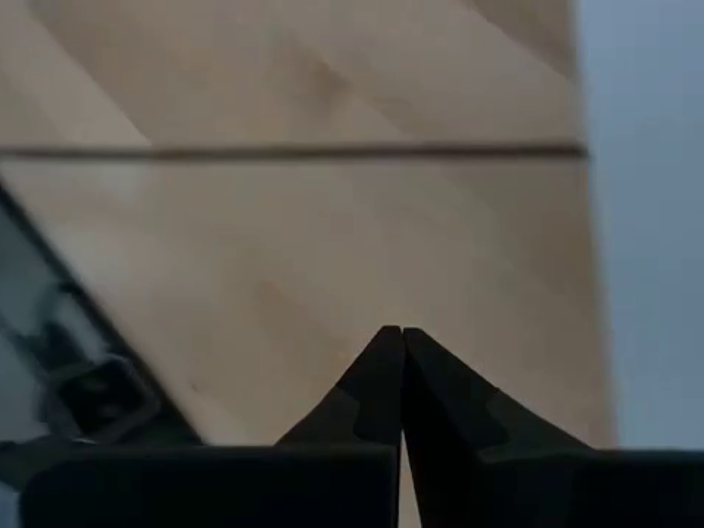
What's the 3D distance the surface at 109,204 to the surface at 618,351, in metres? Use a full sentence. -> In the real scene, the surface at 109,204 and the surface at 618,351 are separated by 0.325 m, point to point.
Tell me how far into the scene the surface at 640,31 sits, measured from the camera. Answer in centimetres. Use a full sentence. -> The distance between the lens and the surface at 640,31 is 14.1 cm.
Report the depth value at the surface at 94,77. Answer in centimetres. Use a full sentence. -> Seen from the camera, the surface at 94,77 lies at a depth of 32.6 cm.
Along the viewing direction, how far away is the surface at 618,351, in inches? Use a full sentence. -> The surface at 618,351 is at a depth of 6.2 in.
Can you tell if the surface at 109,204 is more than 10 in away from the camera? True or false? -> true
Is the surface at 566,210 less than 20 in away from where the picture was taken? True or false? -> true
